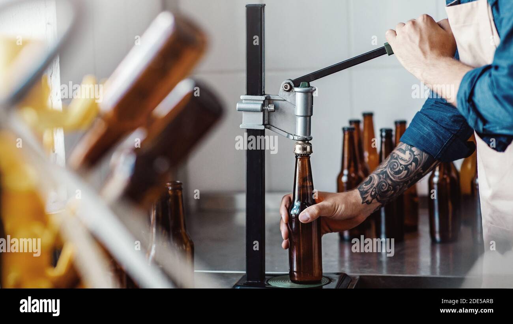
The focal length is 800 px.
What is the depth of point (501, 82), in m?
1.17
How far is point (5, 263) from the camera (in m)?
1.47
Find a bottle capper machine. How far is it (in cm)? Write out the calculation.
Location: (283, 123)
Opposite edges: (263, 287), (264, 6)
Apparent size = √((264 − 263)² + (287 − 6)²) = 281 px
Real size ≈ 46.1 cm
Distance from the camera = focal length × real size ÷ apparent size = 800 × 46.1 ÷ 281 = 131.2 cm
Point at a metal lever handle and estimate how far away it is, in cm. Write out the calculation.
Location: (345, 65)
Opposite edges: (294, 83), (391, 47)
Apparent size = √((391 − 294)² + (83 − 47)²) = 103 px
Real size ≈ 16.4 cm
Distance from the camera = focal length × real size ÷ apparent size = 800 × 16.4 ÷ 103 = 127.4 cm
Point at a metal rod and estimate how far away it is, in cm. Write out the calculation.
Location: (254, 154)
Opposite edges: (254, 6), (256, 283)
Apparent size = √((256 − 254)² + (283 − 6)²) = 277 px
Real size ≈ 46.3 cm
Distance from the camera = focal length × real size ÷ apparent size = 800 × 46.3 ÷ 277 = 133.7 cm
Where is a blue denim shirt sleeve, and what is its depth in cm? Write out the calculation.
Location: (440, 131)
Opposite edges: (413, 117), (473, 150)
Apparent size = √((473 − 413)² + (150 − 117)²) = 68 px
Real size ≈ 12.7 cm
Distance from the camera = focal length × real size ÷ apparent size = 800 × 12.7 ÷ 68 = 149.4 cm
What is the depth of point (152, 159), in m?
1.39
